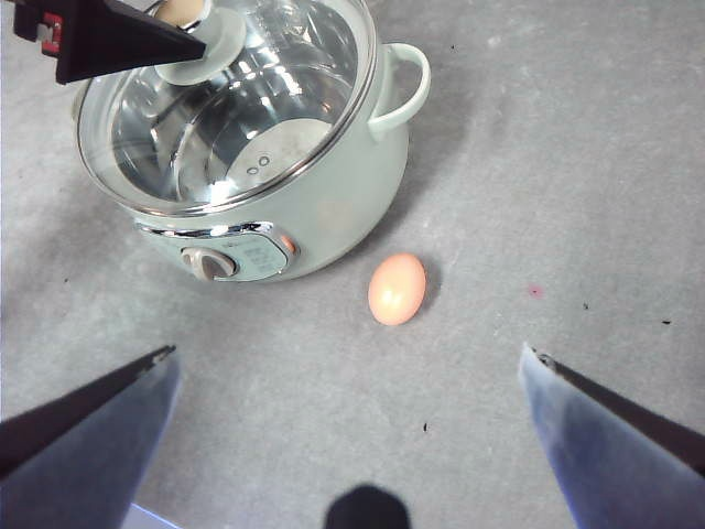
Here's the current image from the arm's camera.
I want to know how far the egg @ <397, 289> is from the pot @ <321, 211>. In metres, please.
Roughly 0.082m.
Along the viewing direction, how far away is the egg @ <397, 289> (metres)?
Roughly 0.373m.
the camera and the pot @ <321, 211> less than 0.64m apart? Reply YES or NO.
YES.
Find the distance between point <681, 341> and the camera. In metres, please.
Roughly 0.343m.
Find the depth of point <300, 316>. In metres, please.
Roughly 0.427m.
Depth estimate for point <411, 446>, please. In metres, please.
Roughly 0.360m.
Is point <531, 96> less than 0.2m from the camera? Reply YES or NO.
NO.
